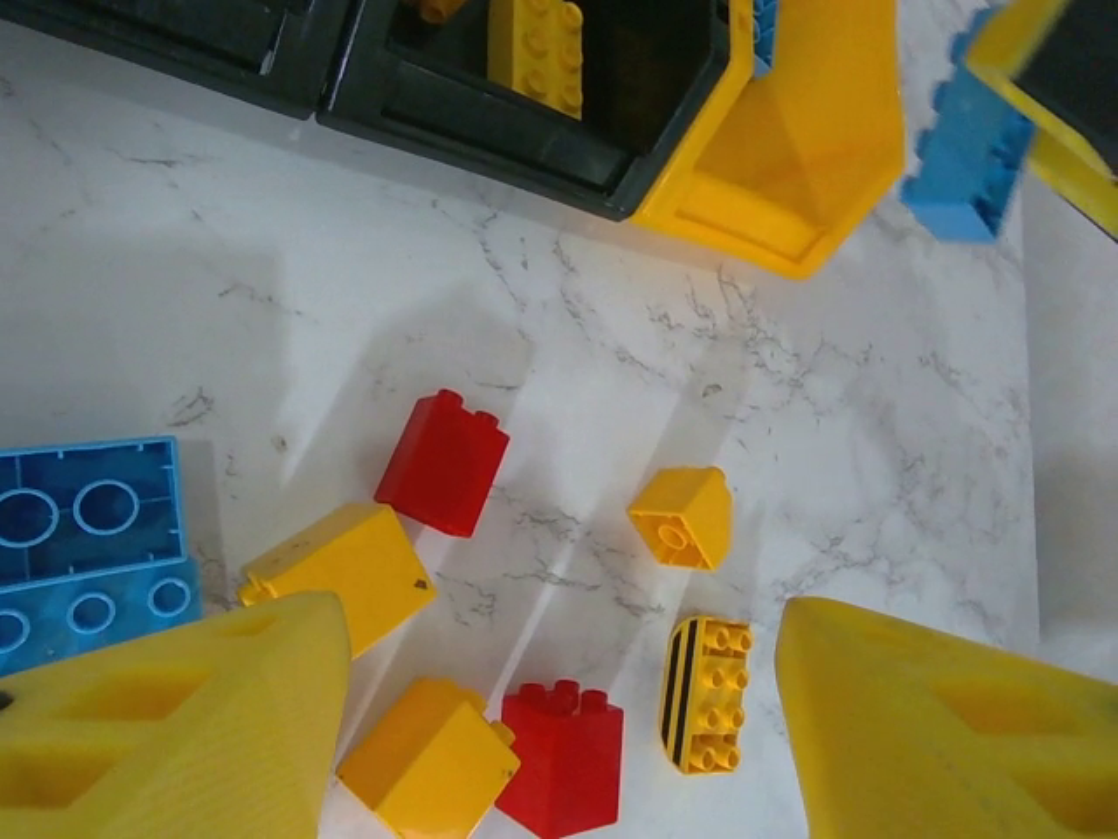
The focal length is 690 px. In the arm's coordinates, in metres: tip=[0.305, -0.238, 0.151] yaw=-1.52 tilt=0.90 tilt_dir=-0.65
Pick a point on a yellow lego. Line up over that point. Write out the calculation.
Yellow lego: at (432, 768)
Going straight down, the gripper lands at: (302, 565)
Error right in the image ≈ 0.039 m
Error up in the image ≈ -0.059 m
Image right, in the arm's axes = (cos(yaw), sin(yaw)) = (cos(-1.52), sin(-1.52)) = (0.051, -0.999)
Image up, in the arm's axes = (-sin(yaw), cos(yaw)) = (0.999, 0.051)
Move = error right · image right + error up · image up = 0.039 · (0.051, -0.999) + (-0.059) · (0.999, 0.051) = (-0.057, -0.042) m
Target = tip + move = (0.305, -0.238) + (-0.057, -0.042) = (0.248, -0.280) m
Length of the move = √((-0.057)² + (-0.042)²) = 0.071 m
Lined up before the move (within 0.02 m)? 0.071 ≥ 0.02, so no
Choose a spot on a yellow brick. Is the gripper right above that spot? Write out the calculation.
Yellow brick: at (533, 34)
Going straight down, the gripper lands at: (302, 565)
Error right in the image ≈ 0.072 m
Error up in the image ≈ 0.188 m
Image right, in the arm's axes = (cos(yaw), sin(yaw)) = (cos(-1.52), sin(-1.52)) = (0.051, -0.999)
Image up, in the arm's axes = (-sin(yaw), cos(yaw)) = (0.999, 0.051)
Move = error right · image right + error up · image up = 0.072 · (0.051, -0.999) + 0.188 · (0.999, 0.051) = (0.191, -0.062) m
Target = tip + move = (0.305, -0.238) + (0.191, -0.062) = (0.496, -0.300) m
Length of the move = √(0.191² + (-0.062)²) = 0.201 m
Lined up (within 0.02 m)? 0.201 ≥ 0.02, so no
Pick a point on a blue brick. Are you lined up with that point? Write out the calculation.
Blue brick: at (972, 152)
Going straight down, the gripper lands at: (302, 565)
Error right in the image ≈ 0.153 m
Error up in the image ≈ 0.122 m
Image right, in the arm's axes = (cos(yaw), sin(yaw)) = (cos(-1.52), sin(-1.52)) = (0.051, -0.999)
Image up, in the arm's axes = (-sin(yaw), cos(yaw)) = (0.999, 0.051)
Move = error right · image right + error up · image up = 0.153 · (0.051, -0.999) + 0.122 · (0.999, 0.051) = (0.130, -0.147) m
Target = tip + move = (0.305, -0.238) + (0.130, -0.147) = (0.435, -0.385) m
Length of the move = √(0.130² + (-0.147)²) = 0.196 m
Lined up (within 0.02 m)? 0.196 ≥ 0.02, so no
